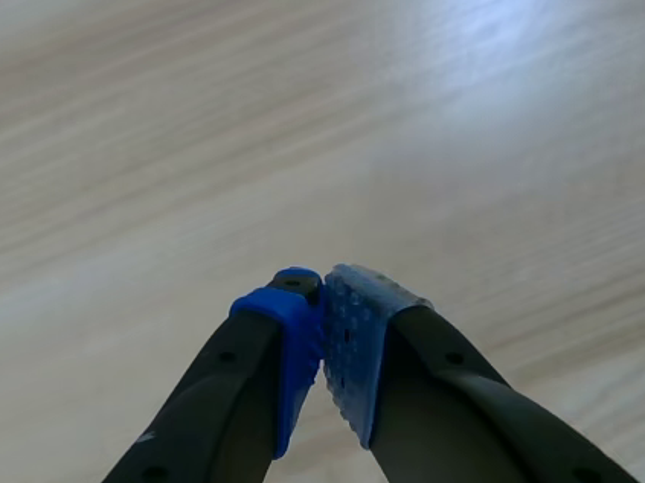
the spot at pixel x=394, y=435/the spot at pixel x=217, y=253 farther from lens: The spot at pixel x=217, y=253.
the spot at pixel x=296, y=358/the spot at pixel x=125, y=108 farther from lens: The spot at pixel x=125, y=108.
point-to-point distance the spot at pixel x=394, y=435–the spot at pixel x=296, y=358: 0.022 m.
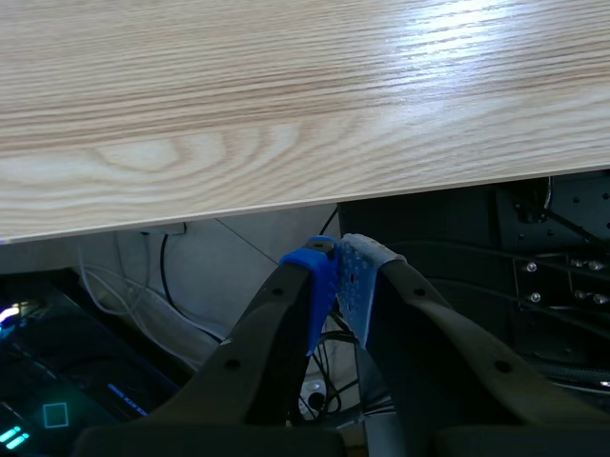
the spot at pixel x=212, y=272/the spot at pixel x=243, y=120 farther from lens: The spot at pixel x=212, y=272.
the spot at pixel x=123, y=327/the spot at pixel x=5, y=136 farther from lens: The spot at pixel x=123, y=327.
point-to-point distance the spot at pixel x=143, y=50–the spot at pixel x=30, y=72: 0.051 m.
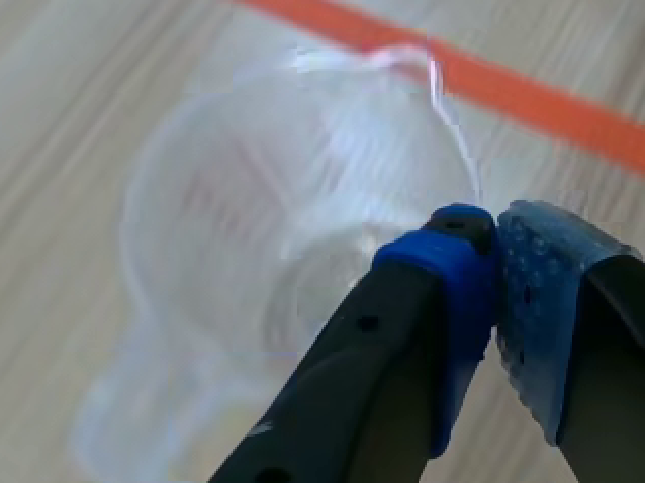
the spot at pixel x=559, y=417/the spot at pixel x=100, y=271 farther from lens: The spot at pixel x=100, y=271.
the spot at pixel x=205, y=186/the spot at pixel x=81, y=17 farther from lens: The spot at pixel x=81, y=17.
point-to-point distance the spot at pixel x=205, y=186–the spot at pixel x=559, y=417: 0.153 m.
